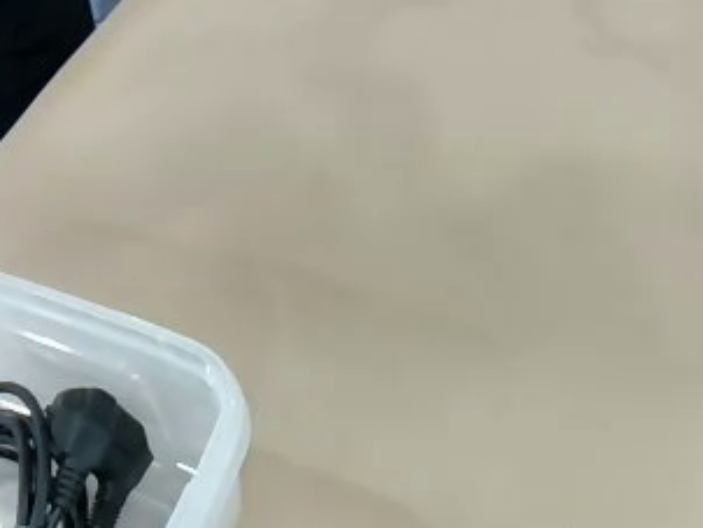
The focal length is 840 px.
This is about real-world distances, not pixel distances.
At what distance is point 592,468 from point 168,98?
0.422m

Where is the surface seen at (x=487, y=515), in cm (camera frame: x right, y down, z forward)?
(7.3, 13.1, 42.6)

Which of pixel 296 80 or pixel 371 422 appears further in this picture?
pixel 296 80

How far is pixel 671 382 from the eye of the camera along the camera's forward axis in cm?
46.8

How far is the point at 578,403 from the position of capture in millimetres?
464

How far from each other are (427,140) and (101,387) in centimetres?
29.9

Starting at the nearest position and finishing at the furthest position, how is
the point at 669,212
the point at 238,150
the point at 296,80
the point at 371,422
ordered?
the point at 371,422, the point at 669,212, the point at 238,150, the point at 296,80

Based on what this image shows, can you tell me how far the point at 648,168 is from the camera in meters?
0.572

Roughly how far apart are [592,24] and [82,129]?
0.425 metres

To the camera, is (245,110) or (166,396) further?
(245,110)

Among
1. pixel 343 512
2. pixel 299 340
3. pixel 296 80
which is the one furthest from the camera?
pixel 296 80

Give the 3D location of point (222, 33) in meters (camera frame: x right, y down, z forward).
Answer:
(-0.107, -0.198, 0.697)

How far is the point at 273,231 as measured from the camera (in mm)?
555

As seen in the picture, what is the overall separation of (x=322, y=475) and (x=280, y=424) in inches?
1.58

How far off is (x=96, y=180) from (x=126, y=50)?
0.515 feet

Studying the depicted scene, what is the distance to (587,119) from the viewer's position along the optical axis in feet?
1.985

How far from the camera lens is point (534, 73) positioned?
2.103 feet

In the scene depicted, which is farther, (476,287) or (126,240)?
(126,240)

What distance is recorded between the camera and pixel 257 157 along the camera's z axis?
60.1 cm

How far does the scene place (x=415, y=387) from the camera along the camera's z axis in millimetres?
477

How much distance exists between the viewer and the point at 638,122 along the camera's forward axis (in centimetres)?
60.3

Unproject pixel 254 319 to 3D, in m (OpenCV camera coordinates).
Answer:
(-0.059, 0.034, 0.512)

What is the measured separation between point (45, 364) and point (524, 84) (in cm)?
40.7
